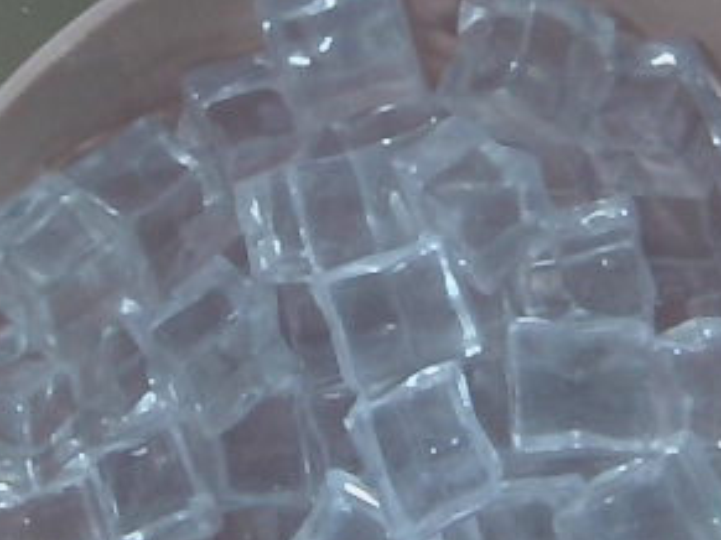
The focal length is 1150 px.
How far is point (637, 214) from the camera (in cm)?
20.9
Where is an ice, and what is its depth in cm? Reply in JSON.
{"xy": [429, 457], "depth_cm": 20.2}
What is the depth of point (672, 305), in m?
0.209
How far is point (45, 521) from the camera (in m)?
0.199
